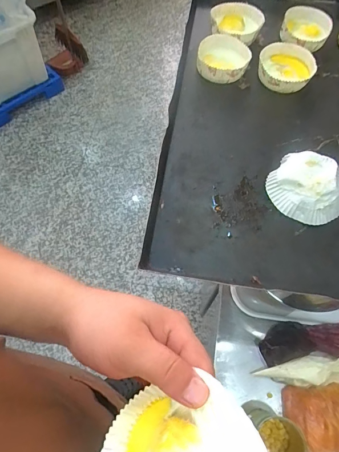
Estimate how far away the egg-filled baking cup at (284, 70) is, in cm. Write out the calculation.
Edges: (257, 68), (317, 68)
Physical size ≈ 10.5 cm
Size in the image = 317 - 257 = 60 px
Focal length ≈ 320 px
Distance = focal length × physical size / size in the image = 320 × 10.5 / 60 = 56.0 cm
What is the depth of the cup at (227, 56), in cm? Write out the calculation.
Edges: (196, 59), (251, 59)
Physical size ≈ 9.7 cm
Size in the image = 251 - 196 = 55 px
Distance = focal length × physical size / size in the image = 320 × 9.7 / 55 = 56.4 cm
